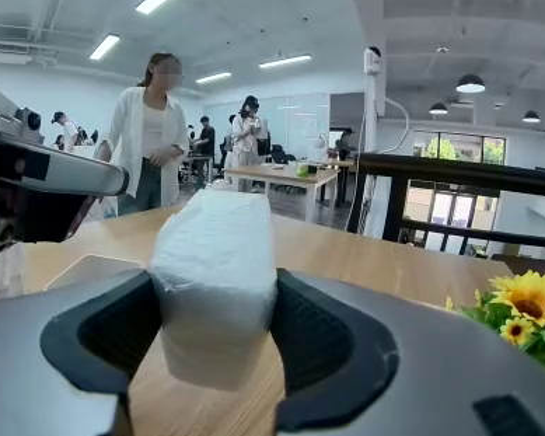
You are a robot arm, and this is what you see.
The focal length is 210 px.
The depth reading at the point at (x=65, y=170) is 0.1 m.
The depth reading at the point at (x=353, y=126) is 4.8 m.
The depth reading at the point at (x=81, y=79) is 2.9 m.
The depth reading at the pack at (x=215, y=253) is 0.1 m.
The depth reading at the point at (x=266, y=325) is 0.1 m.
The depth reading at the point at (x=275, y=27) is 3.5 m.
